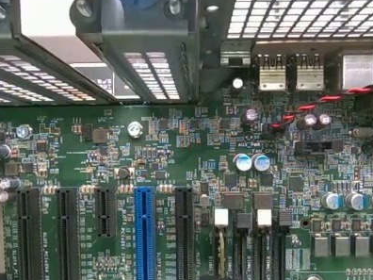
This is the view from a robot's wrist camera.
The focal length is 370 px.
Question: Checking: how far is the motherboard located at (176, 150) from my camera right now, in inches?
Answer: The depth is 7.7 in.

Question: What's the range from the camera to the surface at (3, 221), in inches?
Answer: The camera is 7.7 in from the surface at (3, 221).

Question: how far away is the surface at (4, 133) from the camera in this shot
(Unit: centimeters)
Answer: Looks like 19.8 cm.

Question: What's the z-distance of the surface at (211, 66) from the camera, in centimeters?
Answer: I'd say 18.0 cm.

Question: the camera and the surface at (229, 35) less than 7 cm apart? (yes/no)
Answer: no

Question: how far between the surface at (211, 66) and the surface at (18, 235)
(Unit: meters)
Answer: About 0.132 m.

